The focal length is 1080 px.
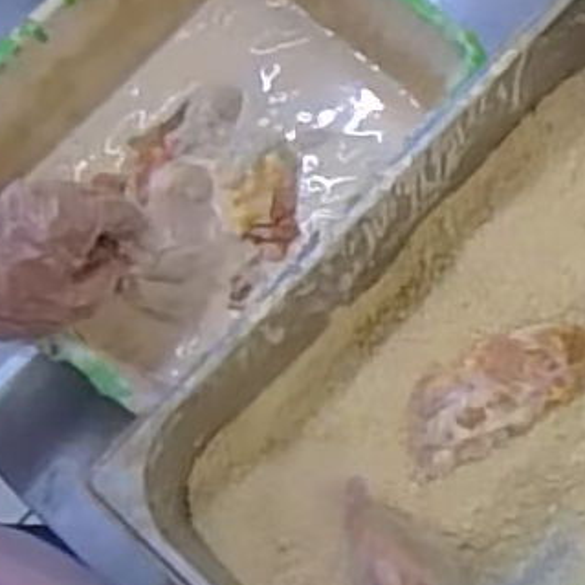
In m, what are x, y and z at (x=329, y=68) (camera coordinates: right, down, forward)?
(0.030, -0.180, 0.872)

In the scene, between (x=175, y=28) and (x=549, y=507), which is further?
(x=175, y=28)

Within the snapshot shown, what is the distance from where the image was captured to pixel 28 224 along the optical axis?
67.5 cm

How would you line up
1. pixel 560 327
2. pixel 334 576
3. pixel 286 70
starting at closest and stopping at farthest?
pixel 334 576, pixel 560 327, pixel 286 70

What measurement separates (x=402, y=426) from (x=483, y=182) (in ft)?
0.650

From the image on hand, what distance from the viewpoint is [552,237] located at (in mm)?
811

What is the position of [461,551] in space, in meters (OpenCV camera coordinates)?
(0.118, 0.181, 0.752)

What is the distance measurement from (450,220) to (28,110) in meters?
0.325

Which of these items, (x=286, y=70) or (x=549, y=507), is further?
(x=286, y=70)

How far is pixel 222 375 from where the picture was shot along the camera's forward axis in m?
0.683

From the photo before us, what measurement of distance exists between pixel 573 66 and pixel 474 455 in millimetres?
327

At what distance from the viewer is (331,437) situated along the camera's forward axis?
778 mm

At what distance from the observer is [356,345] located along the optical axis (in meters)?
0.803

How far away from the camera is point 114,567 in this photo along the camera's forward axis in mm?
791

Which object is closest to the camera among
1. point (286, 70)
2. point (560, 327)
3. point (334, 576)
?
point (334, 576)

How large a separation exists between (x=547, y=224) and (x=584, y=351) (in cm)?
10.1

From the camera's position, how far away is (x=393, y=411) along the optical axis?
2.549 ft

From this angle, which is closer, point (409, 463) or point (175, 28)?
point (409, 463)

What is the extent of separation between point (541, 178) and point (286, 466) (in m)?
0.294

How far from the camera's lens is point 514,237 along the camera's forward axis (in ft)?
2.659

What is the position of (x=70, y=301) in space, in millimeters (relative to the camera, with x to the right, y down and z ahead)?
(-136, 6, 685)

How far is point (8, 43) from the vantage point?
30.28 inches

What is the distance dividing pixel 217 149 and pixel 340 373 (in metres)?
0.198
